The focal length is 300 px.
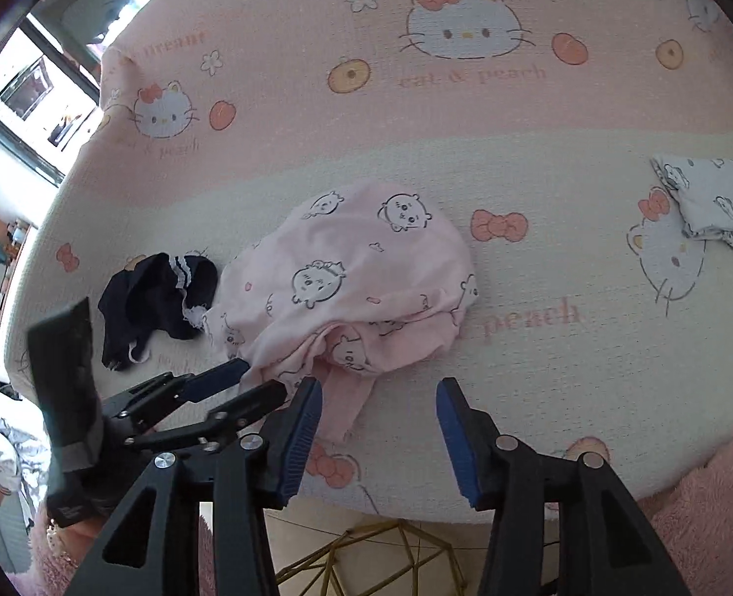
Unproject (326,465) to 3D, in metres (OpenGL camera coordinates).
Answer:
(-0.032, -0.127, -0.206)

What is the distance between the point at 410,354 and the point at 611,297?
0.536ft

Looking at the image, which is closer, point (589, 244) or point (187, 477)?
point (187, 477)

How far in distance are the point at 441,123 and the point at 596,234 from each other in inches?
8.10

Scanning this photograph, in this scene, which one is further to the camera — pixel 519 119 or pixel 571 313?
pixel 519 119

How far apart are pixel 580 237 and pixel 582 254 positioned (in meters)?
0.017

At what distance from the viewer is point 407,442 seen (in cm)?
19.4

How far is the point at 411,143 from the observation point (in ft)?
0.988

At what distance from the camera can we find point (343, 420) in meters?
0.198

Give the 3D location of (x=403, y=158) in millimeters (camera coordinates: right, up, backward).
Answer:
(38, 148, -296)

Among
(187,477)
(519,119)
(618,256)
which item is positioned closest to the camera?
(187,477)

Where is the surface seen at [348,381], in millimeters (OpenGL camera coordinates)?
(-13, -56, -200)

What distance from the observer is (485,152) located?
0.264 metres

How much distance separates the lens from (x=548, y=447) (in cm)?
15.9

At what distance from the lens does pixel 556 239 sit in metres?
0.208

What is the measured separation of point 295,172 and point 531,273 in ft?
0.960

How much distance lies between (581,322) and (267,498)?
219 mm

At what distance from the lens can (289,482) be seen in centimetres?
6.8

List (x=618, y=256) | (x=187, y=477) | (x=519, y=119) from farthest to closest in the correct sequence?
(x=519, y=119) → (x=618, y=256) → (x=187, y=477)

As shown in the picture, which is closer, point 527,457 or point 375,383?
point 527,457

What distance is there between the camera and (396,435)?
0.198 meters

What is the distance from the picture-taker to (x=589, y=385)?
162 mm

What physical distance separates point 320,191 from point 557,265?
9.72 inches
